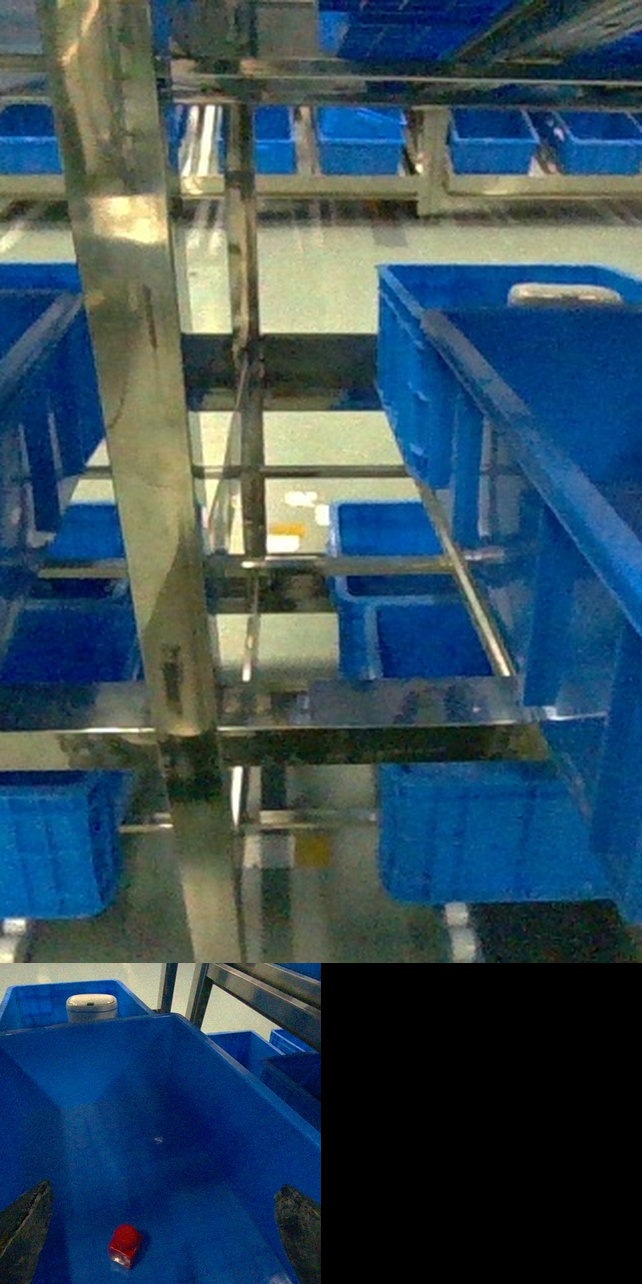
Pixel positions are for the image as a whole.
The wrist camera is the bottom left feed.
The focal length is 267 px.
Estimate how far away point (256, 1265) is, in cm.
33.0
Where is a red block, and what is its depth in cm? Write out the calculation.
Position in the image: (123, 1245)
Opposite edges: (111, 1238), (138, 1251)
Apparent span = √((138 − 111)² + (1251 − 1238)²) = 30 px
Physical span ≈ 3.4 cm
Distance from the camera = focal length × physical span / apparent span = 267 × 3.4 / 30 = 30.3 cm
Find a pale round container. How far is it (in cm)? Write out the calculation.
Position in the image: (92, 1008)
Opposite edges: (66, 1009), (117, 1005)
Apparent span = √((117 − 66)² + (1009 − 1005)²) = 51 px
Physical span ≈ 13.4 cm
Distance from the camera = focal length × physical span / apparent span = 267 × 13.4 / 51 = 70.2 cm
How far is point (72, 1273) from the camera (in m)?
0.324
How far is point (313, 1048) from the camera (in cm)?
50.4
